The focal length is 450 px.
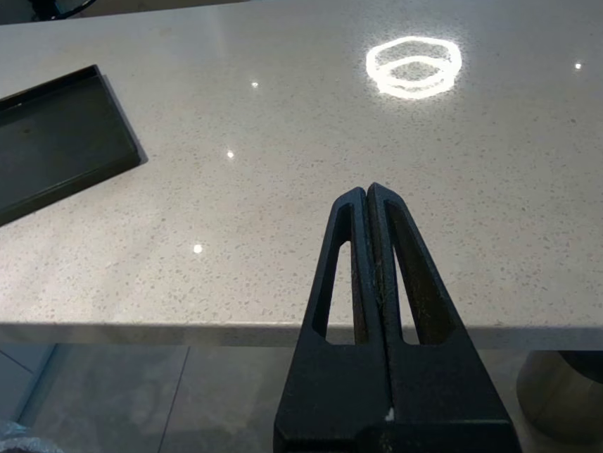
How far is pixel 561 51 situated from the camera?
505 mm

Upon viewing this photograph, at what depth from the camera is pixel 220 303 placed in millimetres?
356

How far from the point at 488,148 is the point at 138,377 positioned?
1.10m

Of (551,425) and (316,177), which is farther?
(551,425)

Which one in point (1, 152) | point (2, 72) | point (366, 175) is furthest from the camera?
point (2, 72)

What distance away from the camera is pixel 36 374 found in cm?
120.4

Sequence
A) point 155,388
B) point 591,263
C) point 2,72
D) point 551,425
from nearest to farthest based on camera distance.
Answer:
1. point 591,263
2. point 2,72
3. point 551,425
4. point 155,388

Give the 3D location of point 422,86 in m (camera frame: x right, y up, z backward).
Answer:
(0.138, 0.159, -0.503)

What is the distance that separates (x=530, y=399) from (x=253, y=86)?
0.88m

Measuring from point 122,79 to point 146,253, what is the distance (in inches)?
13.03

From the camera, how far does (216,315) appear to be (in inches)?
13.78

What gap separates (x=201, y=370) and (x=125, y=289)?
0.89m

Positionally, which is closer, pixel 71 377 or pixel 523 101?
pixel 523 101

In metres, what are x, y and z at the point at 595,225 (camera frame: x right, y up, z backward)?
(0.238, 0.001, -0.348)

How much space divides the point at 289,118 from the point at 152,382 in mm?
950

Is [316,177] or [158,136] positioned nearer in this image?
[316,177]

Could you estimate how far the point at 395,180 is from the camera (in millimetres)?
412

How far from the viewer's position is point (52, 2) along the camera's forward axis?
152.7 centimetres

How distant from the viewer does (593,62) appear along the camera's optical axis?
48.2cm

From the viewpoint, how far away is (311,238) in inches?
15.03

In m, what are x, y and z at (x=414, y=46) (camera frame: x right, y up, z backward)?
(0.143, 0.228, -0.560)

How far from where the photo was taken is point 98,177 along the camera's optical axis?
479mm

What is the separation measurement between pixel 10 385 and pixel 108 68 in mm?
858
